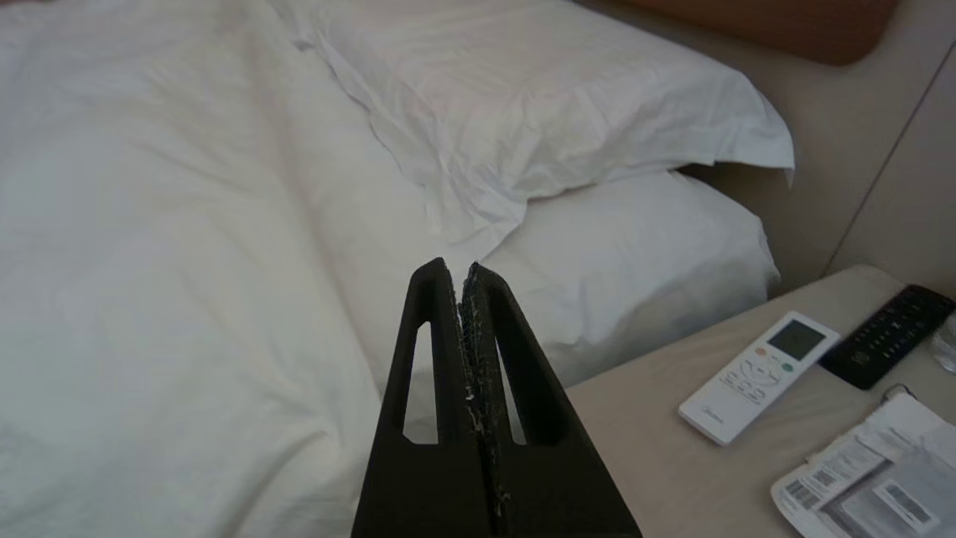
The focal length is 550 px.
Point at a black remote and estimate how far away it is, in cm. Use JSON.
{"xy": [885, 334], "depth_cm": 55.5}
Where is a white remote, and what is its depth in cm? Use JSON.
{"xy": [760, 374], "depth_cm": 52.7}
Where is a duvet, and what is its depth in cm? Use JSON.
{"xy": [93, 278], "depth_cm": 46.5}
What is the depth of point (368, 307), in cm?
55.0
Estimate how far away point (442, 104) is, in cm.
65.1
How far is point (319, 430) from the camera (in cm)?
42.1
